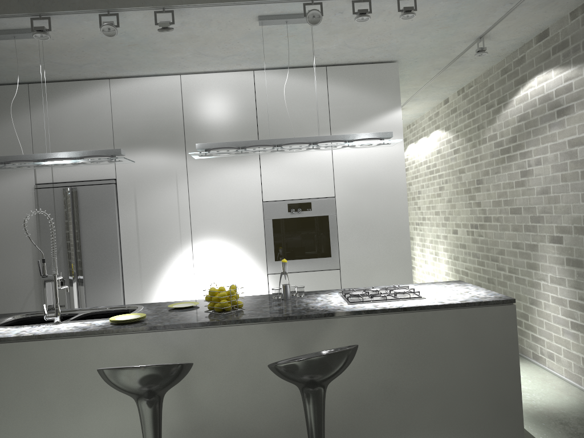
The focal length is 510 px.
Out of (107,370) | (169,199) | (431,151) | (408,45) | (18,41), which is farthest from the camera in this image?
(431,151)

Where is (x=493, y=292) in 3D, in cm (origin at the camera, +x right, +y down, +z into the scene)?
(129, 48, 326)

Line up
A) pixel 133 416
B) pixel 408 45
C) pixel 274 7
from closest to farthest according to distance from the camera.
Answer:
1. pixel 133 416
2. pixel 274 7
3. pixel 408 45

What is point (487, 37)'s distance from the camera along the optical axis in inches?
174

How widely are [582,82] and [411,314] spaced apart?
7.69 feet

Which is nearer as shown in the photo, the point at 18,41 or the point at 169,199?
the point at 18,41

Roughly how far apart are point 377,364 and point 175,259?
2.50 metres

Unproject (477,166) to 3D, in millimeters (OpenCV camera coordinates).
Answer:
(2160, -609, 5904)

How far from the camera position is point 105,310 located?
371 cm

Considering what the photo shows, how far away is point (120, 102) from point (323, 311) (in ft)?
9.99

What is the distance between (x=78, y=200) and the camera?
476 cm

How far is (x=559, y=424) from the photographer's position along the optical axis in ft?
11.5

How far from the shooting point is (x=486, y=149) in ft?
18.5

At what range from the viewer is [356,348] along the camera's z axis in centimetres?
242

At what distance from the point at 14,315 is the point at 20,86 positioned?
90.3 inches

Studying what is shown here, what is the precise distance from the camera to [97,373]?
2926mm

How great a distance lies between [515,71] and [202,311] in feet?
12.2

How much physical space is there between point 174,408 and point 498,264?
3949 mm

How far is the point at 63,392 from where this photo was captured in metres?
2.92

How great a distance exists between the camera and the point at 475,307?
300 centimetres

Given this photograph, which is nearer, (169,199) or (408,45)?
(408,45)

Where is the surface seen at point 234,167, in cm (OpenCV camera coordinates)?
(-55, -49, 485)
